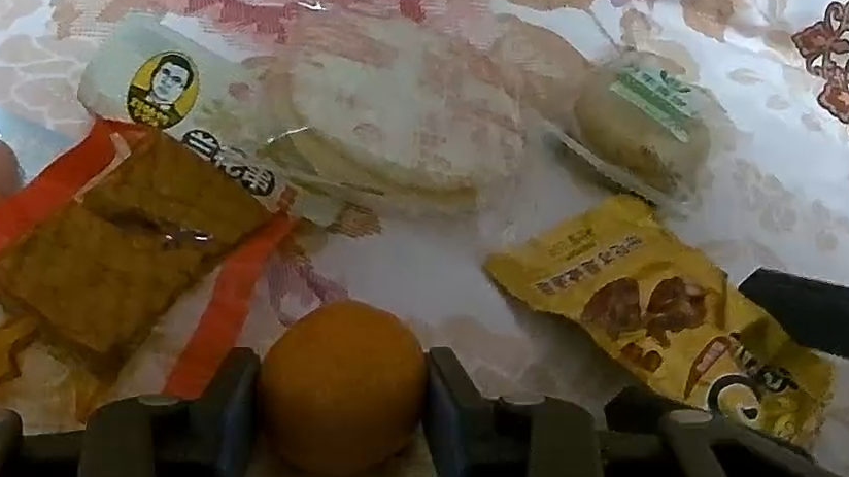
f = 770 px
Versus the small round orange ball, is the yellow snack bag near (644, 294) further right or further left in the image? -> right
Robot gripper fingers open to 2.8 inches: is the small round orange ball too wide to fit between them? (yes/no) -> no
